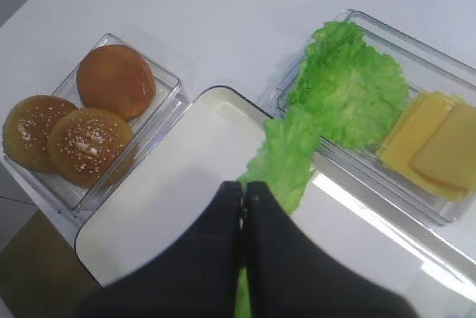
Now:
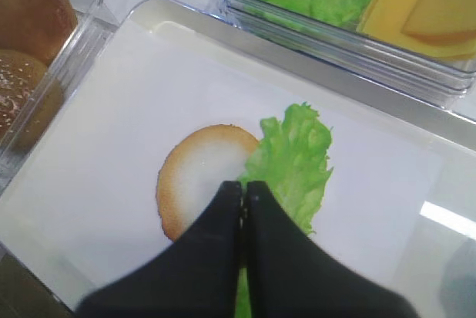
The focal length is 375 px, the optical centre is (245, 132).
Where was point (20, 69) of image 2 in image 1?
[110, 129]
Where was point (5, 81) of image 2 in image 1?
[99, 138]
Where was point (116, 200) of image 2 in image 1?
hidden
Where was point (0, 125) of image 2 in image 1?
[91, 171]
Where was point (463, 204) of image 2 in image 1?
[433, 300]
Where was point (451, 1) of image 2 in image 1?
[448, 154]
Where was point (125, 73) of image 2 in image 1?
[190, 141]
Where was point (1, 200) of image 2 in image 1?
[83, 229]
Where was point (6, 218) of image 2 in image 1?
[86, 245]
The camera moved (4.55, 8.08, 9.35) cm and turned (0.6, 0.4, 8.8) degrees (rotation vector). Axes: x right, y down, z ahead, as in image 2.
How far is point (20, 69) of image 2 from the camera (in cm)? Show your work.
In image 1: (110, 129)
Lens distortion: small
With the camera's turn undone = (110, 129) rotated by (-0.6, -0.4, -8.8) degrees = (108, 154)
Disparity in x = 108 - 20 = 88 px
Pixels from centre = 108 - 245 = -137 px
Depth = (focal length * move right - pixels from centre * move ahead) / disparity = (375 * 4.55 - (-137) * 9.35) / 88 = (1706.25 - (-1280.95)) / 88 = 2987.2 / 88 = 33.9 cm
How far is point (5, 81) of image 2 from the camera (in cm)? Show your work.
In image 1: (99, 138)
Lens distortion: small
With the camera's turn undone = (99, 138) rotated by (-0.6, -0.4, -8.8) degrees = (99, 164)
Disparity in x = 99 - 5 = 94 px
Pixels from centre = 99 - 245 = -146 px
Depth = (focal length * move right - pixels from centre * move ahead) / disparity = (375 * 4.55 - (-146) * 9.35) / 94 = (1706.25 - (-1365.1)) / 94 = 3071.35 / 94 = 32.7 cm
